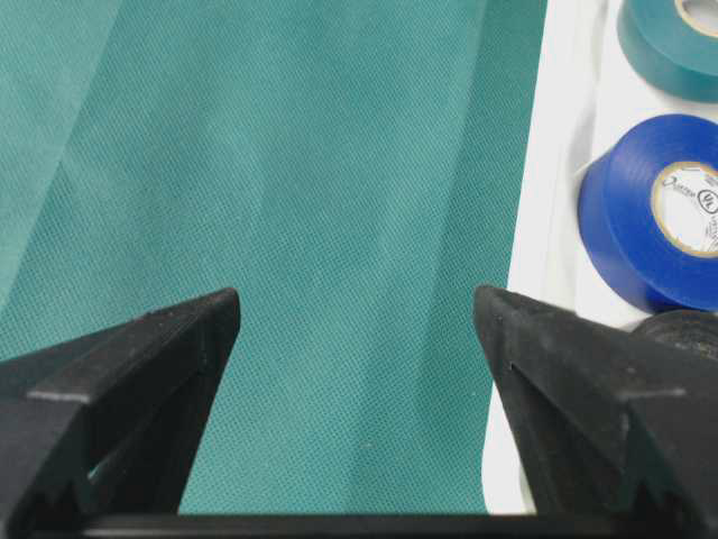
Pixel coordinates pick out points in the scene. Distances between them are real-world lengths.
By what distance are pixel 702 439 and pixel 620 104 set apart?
0.785 ft

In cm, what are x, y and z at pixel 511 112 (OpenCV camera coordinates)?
(6.1, -6.5, 28.2)

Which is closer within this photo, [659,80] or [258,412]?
[258,412]

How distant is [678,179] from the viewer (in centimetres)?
27.5

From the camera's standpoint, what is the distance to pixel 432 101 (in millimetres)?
277

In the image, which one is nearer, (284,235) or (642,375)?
(642,375)

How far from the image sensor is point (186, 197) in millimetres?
247

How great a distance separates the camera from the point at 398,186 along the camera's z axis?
0.868 ft

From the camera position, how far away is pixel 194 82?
0.26 meters

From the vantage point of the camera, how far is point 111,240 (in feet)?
0.78

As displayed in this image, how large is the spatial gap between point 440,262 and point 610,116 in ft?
0.32

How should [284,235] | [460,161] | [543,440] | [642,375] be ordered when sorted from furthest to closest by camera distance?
[460,161] → [284,235] → [543,440] → [642,375]

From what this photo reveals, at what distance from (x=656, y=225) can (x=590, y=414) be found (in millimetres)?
178

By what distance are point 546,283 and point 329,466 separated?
10.0 cm

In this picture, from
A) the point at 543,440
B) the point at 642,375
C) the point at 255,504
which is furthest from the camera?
the point at 255,504

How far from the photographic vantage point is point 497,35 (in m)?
0.29

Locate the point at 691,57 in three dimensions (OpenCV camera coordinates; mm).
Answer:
(128, -84, 276)

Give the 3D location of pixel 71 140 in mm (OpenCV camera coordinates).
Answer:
(-95, -46, 244)

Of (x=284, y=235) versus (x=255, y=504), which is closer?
(x=255, y=504)

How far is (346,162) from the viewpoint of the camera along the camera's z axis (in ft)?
0.86

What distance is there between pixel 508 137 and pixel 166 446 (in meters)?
0.20

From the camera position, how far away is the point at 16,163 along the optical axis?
9.36 inches

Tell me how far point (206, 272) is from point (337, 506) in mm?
87
